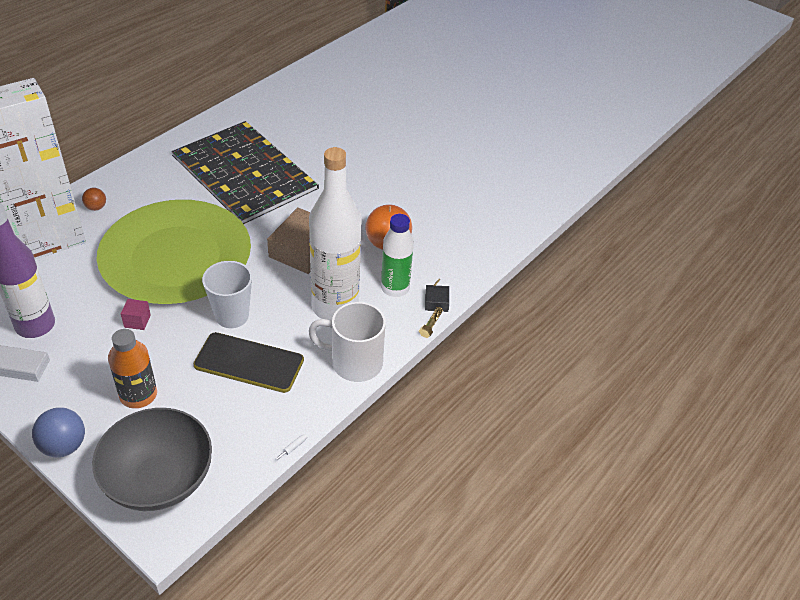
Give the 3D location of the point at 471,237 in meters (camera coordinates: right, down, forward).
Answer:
(0.125, -0.109, 1.549)

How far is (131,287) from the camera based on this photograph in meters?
1.408

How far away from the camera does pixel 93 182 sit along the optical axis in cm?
159.6

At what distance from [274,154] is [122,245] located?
34.5 centimetres

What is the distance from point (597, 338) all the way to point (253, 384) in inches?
45.23

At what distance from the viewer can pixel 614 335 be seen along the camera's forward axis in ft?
7.278

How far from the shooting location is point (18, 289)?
1.269 metres

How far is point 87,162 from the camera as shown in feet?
8.430

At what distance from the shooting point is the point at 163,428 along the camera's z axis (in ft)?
4.001

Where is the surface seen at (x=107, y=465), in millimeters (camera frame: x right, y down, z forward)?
(-386, 219, 1173)

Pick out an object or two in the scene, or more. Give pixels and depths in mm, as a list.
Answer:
- mug [354,353]: 1272 mm
- bottle [334,241]: 1272 mm

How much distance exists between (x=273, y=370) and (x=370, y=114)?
67.9 centimetres

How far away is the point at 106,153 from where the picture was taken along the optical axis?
2602mm

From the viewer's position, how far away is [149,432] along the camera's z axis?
3.993ft

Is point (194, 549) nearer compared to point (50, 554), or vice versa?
point (194, 549)

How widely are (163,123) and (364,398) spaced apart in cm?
170.9

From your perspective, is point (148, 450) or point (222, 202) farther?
point (222, 202)
